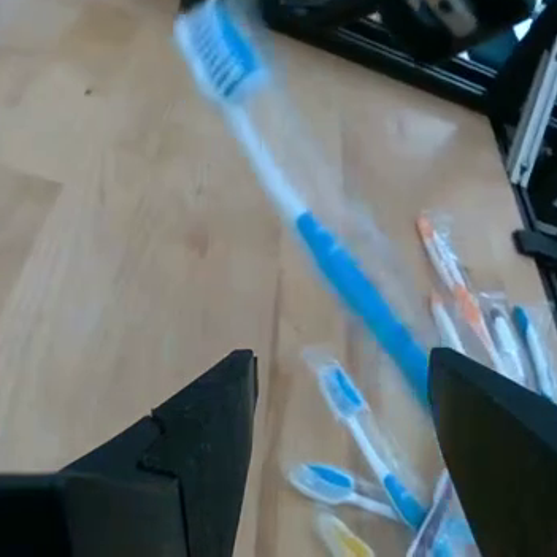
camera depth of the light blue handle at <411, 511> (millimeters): 266
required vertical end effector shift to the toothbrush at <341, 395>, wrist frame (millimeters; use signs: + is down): +107
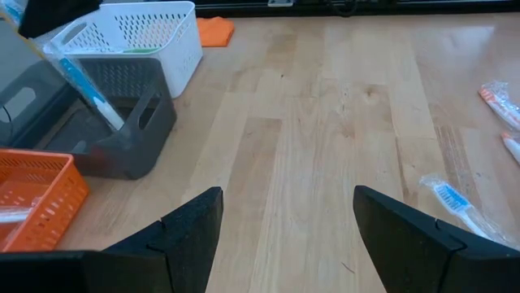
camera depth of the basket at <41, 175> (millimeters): 307
